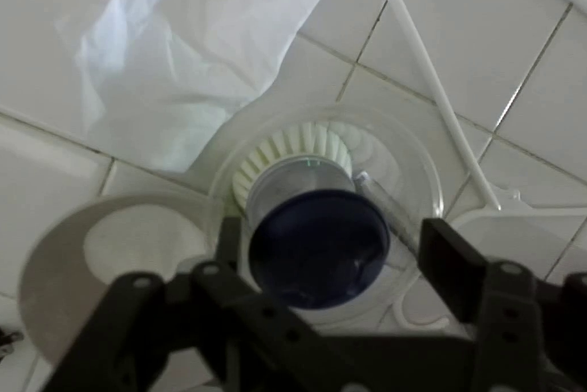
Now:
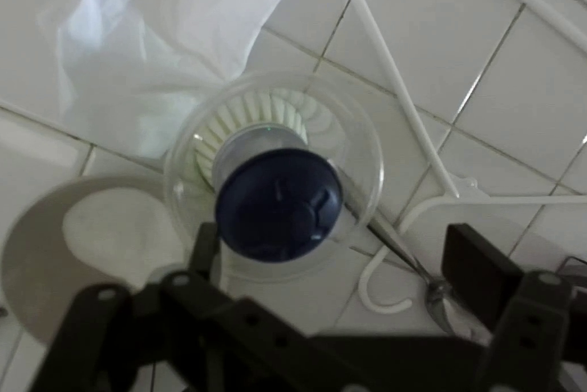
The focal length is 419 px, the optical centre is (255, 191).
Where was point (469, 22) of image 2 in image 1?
[513, 24]
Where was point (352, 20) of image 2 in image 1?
[389, 22]
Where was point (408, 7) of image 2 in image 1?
[449, 9]
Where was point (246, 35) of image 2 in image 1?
[280, 41]
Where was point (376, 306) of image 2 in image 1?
[410, 325]
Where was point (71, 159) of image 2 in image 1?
[91, 173]
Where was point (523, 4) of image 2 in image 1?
[570, 4]
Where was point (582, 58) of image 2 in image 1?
out of view
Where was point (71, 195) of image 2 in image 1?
[93, 214]
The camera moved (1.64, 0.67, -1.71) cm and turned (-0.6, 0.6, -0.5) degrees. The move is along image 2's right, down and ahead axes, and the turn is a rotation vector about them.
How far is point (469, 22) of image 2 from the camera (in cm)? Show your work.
Same point in image 1: (513, 24)
Lens distortion: small
Without the rotation = (513, 24) rotated by (0.6, -0.6, 0.5) degrees = (510, 22)
Disparity in x = 510 − 469 = 41 px
Pixels from centre = 510 − 255 = 255 px
Depth = (focal length × move right − pixels from centre × move ahead) ÷ disparity = (419 × 1.64 − 255 × (-1.71)) ÷ 41 = (687.16 − (-436.05)) ÷ 41 = 1123.21 ÷ 41 = 27.4 cm
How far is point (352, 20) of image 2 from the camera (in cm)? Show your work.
Same point in image 1: (389, 22)
Lens distortion: small
Without the rotation = (389, 22) rotated by (0.6, -0.6, 0.5) degrees = (386, 19)
Disparity in x = 386 − 352 = 34 px
Pixels from centre = 386 − 255 = 131 px
Depth = (focal length × move right − pixels from centre × move ahead) ÷ disparity = (419 × 1.64 − 131 × (-1.71)) ÷ 34 = (687.16 − (-224.01)) ÷ 34 = 911.17 ÷ 34 = 26.8 cm
